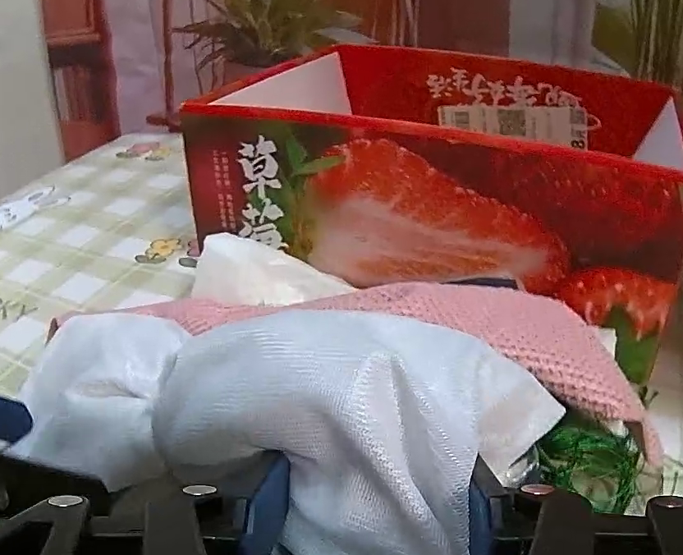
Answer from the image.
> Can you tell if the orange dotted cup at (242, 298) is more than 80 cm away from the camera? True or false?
I don't see an orange dotted cup.
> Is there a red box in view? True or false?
True.
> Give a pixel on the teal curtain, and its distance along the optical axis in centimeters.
This photo doesn't show any teal curtain.
